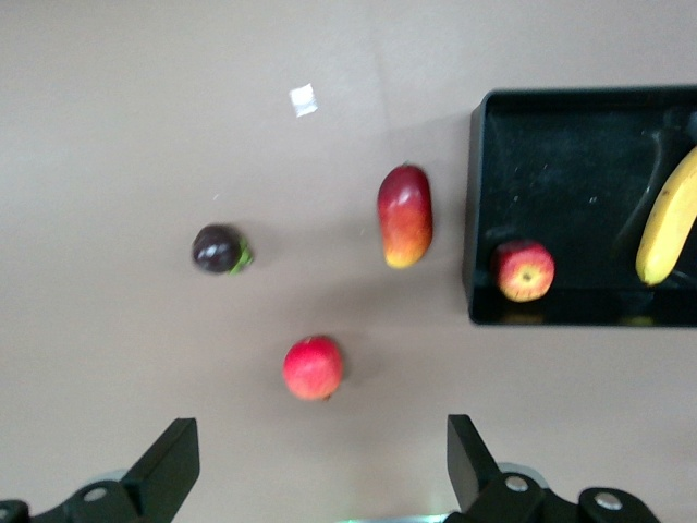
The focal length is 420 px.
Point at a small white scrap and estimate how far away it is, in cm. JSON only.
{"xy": [305, 100], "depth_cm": 49.1}
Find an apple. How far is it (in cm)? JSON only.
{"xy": [526, 270], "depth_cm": 47.0}
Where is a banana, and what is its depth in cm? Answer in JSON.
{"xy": [667, 217], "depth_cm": 45.8}
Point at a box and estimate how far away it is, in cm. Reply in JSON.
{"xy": [546, 142], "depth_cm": 48.9}
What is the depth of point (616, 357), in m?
0.564
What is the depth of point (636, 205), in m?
0.503
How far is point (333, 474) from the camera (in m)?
0.653
